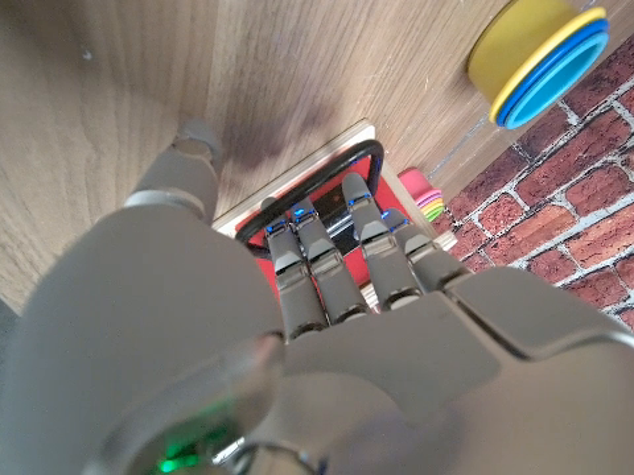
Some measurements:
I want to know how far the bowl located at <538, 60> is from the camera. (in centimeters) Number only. 19.2
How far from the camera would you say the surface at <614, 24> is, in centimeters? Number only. 35.8
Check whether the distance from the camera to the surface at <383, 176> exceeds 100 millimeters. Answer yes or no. yes
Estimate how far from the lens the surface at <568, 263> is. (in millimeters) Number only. 560
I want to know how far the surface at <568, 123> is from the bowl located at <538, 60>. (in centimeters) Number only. 44.5
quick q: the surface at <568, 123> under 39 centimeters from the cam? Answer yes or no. no
